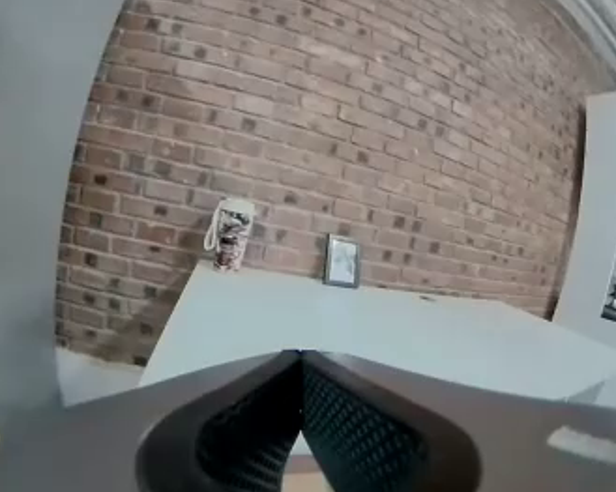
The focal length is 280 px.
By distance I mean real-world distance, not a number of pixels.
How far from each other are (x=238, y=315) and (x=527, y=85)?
1483 mm

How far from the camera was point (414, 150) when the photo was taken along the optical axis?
0.881 meters

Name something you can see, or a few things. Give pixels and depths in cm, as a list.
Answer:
- desk (405, 326): 62.0 cm

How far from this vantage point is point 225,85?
26.89 inches

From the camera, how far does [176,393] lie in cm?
7.6

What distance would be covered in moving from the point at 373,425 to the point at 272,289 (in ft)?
2.009

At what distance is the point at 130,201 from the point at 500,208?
1327 mm

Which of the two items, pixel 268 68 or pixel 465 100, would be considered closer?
pixel 268 68

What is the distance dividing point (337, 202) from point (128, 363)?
816 millimetres

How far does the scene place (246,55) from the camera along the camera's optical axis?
2.226 feet

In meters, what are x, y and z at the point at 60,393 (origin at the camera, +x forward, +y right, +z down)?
(0.666, -0.759, 0.487)

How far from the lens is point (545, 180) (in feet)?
3.659

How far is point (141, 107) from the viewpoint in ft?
2.078

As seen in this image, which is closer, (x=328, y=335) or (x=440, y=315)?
(x=328, y=335)

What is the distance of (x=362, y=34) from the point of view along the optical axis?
29.66 inches

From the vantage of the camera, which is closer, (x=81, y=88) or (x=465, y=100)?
(x=81, y=88)

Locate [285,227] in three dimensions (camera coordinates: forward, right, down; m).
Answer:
(0.812, -0.064, -0.054)

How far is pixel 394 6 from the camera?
76.0cm
